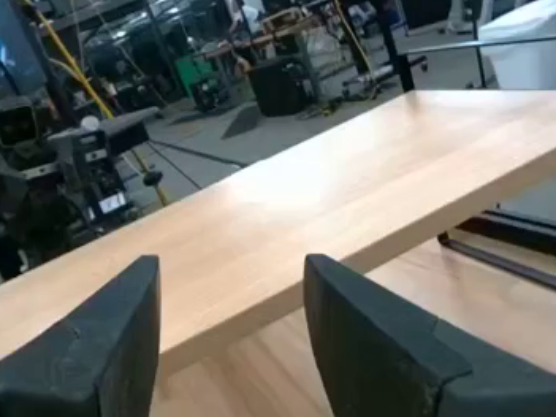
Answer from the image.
Query: Report the depth value at pixel (56, 262). Measure in inches.
Result: 14.8
Query: Report the depth value at pixel (203, 118). Measure in inches.
Result: 213.4
Query: Report the depth value at pixel (390, 324). Measure in inches.
Result: 3.1
Query: Report the depth value at pixel (297, 349). Measure in inches.
Result: 17.4
Query: Report the depth value at pixel (499, 341). Measure in inches.
Result: 14.9
Query: Report the depth value at pixel (11, 149). Measure in inches.
Result: 21.0
